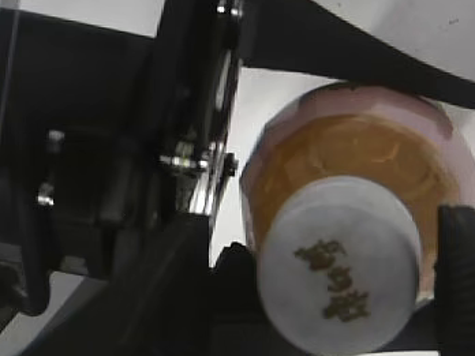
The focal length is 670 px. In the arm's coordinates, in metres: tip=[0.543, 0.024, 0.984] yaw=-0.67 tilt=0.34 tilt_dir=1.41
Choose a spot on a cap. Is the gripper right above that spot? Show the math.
Cap: at (340, 272)
Going straight down, the gripper lands at: (324, 259)
Error right in the picture ≈ 0.005 m
Error up in the picture ≈ 0.004 m
Picture right, in the arm's axes = (cos(yaw), sin(yaw)) = (cos(-0.67), sin(-0.67)) = (0.784, -0.621)
Picture up, in the arm's axes = (-sin(yaw), cos(yaw)) = (0.621, 0.784)
Move = error right · picture right + error up · picture up = 0.005 · (0.784, -0.621) + 0.004 · (0.621, 0.784) = (0.006, 0.000) m
New position = tip + move = (0.543, 0.024) + (0.006, 0.000) = (0.549, 0.024) m
Length of the move = √(0.006² + 0.000²) = 0.006 m
Lined up (within 0.02 m)? 0.006 < 0.02, so yes
